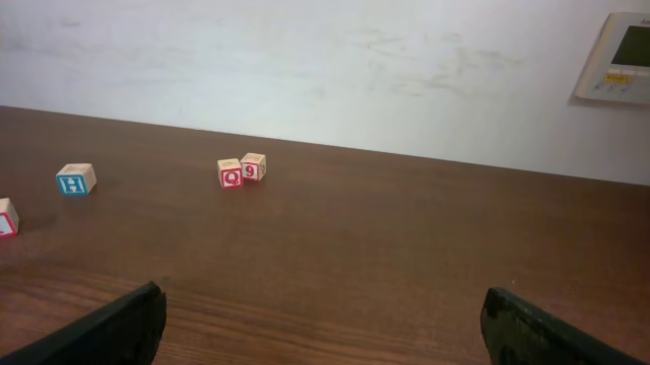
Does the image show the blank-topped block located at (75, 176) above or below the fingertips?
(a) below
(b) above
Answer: b
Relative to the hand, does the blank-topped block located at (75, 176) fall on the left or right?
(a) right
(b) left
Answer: b
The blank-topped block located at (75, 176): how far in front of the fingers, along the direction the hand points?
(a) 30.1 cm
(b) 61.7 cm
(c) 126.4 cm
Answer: a
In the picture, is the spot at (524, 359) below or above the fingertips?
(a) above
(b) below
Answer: b
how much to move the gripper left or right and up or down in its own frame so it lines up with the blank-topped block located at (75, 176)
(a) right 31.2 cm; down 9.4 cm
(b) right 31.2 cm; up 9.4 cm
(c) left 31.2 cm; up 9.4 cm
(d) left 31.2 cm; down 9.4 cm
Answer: d
